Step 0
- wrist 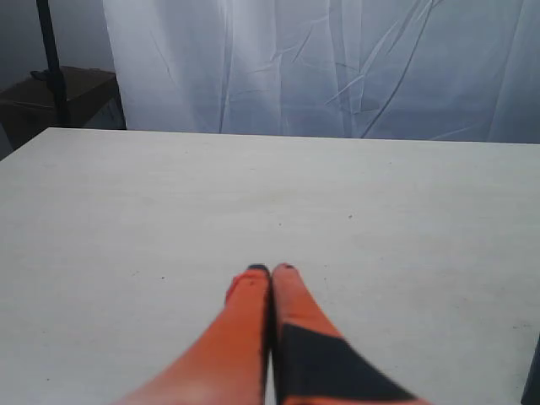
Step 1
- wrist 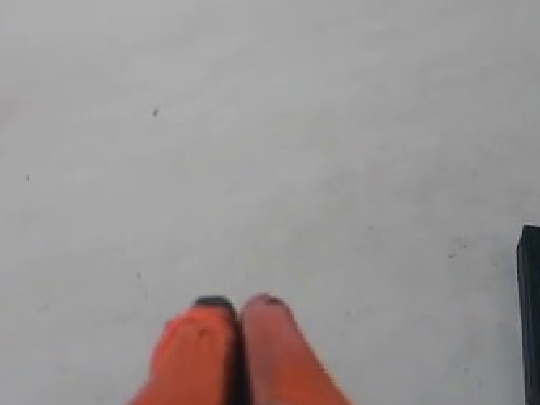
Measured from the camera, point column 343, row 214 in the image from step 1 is 43 centimeters away.
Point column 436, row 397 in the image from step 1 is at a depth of 37 centimeters.
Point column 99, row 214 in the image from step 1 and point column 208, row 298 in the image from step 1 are 8 centimeters apart.
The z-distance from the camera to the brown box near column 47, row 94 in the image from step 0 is 85 centimeters.
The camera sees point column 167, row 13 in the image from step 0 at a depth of 74 centimeters.
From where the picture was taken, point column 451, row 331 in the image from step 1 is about 39 centimeters away.
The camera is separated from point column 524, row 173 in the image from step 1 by 44 centimeters.
